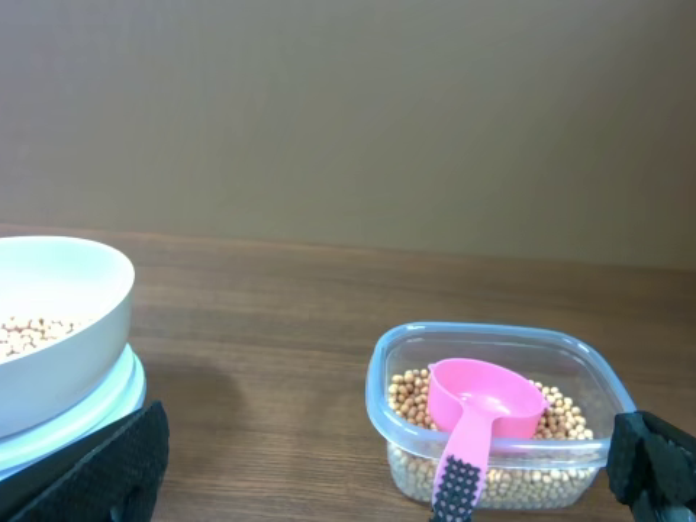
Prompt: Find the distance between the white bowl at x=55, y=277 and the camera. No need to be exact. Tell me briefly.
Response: Estimated at 353mm.

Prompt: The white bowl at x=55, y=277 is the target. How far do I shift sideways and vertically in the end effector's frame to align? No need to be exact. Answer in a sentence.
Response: Move the gripper 260mm to the left and 87mm down.

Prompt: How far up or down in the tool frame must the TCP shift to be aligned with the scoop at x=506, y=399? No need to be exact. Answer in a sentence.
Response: For the arm to point straight at the scoop at x=506, y=399, its up/down shift in gripper coordinates is 145mm down.

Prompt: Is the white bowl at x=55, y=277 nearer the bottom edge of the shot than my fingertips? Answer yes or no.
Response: No.

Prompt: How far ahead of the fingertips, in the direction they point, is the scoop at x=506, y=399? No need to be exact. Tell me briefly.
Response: Still 177mm.

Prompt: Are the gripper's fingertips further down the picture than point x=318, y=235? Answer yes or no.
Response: Yes.

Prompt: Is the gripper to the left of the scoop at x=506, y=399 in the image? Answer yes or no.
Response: Yes

